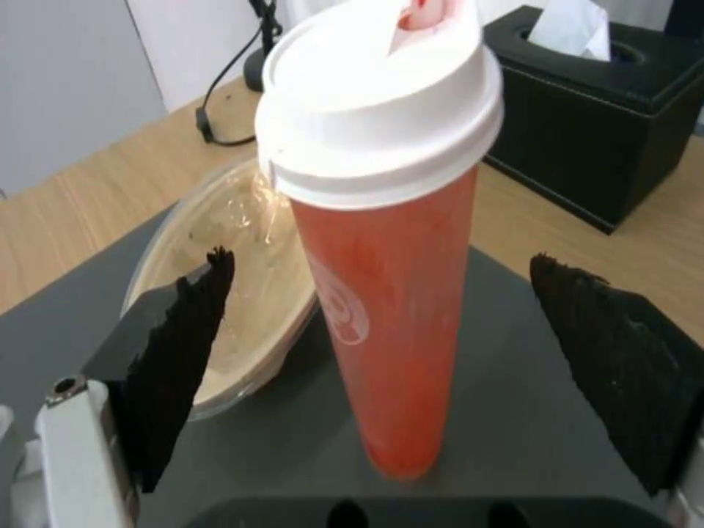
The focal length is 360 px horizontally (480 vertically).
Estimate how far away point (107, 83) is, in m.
0.911
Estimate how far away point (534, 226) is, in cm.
34.6
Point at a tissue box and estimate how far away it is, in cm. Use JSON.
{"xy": [595, 133], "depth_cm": 30.6}
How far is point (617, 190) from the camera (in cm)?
30.9
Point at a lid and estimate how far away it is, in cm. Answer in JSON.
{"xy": [378, 112], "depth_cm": 10.0}
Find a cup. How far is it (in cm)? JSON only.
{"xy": [375, 136], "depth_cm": 10.0}
